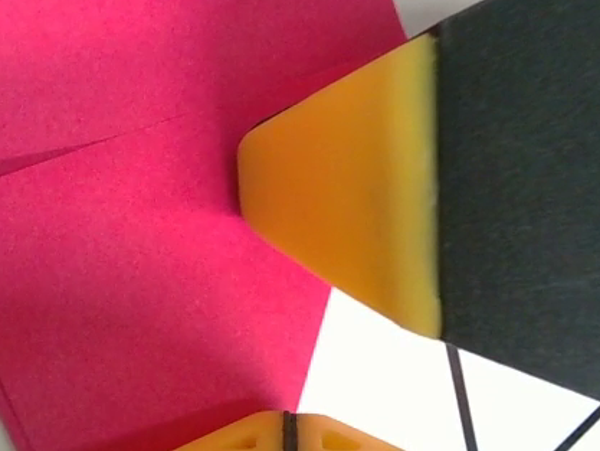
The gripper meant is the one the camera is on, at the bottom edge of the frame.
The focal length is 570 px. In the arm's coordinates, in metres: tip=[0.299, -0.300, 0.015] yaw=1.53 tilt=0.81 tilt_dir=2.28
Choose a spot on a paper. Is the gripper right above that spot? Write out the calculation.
Paper: at (98, 103)
Spot straight below the gripper: (267, 433)
Offset right in the picture ≈ -0.031 m
Offset up in the picture ≈ 0.053 m
Picture right, in the arm's axes = (cos(yaw), sin(yaw)) = (cos(1.53), sin(1.53)) = (0.041, 0.999)
Picture up, in the arm's axes = (-sin(yaw), cos(yaw)) = (-0.999, 0.041)
Move = offset right · picture right + offset up · picture up = -0.031 · (0.041, 0.999) + 0.053 · (-0.999, 0.041) = (-0.054, -0.029) m
Goal = tip + move = (0.299, -0.300) + (-0.054, -0.029) = (0.245, -0.329) m
Distance to move = √((-0.054)² + (-0.029)²) = 0.061 m
Lined up (within 0.02 m)? 0.061 ≥ 0.02, so no
